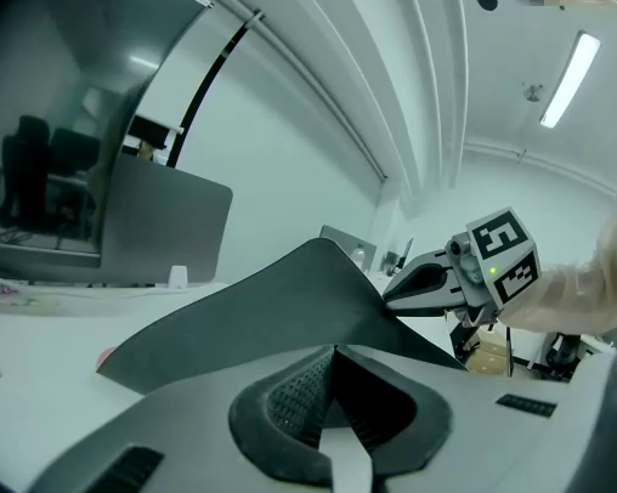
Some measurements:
### At what distance from the camera does point (390, 310) appear? Round it.
0.2 meters

### At what distance from the camera does point (407, 203) appear?
A) 1.2 meters B) 2.2 meters
B

### At what distance from the camera does point (481, 149) appear?
A) 3.0 meters B) 1.8 meters
B

### At what distance from the camera does point (408, 186) appear?
A) 2.1 meters B) 3.4 meters
A

### At what distance from the camera does point (390, 179) appear?
A) 4.1 meters B) 2.7 meters C) 1.8 meters
C

### At what distance from the camera does point (254, 146) appear?
A) 0.3 meters B) 3.3 meters C) 1.6 meters D) 0.7 meters
D

### What depth does the camera see point (437, 151) at?
A) 4.0 meters B) 1.3 meters C) 2.3 meters D) 0.8 meters
B

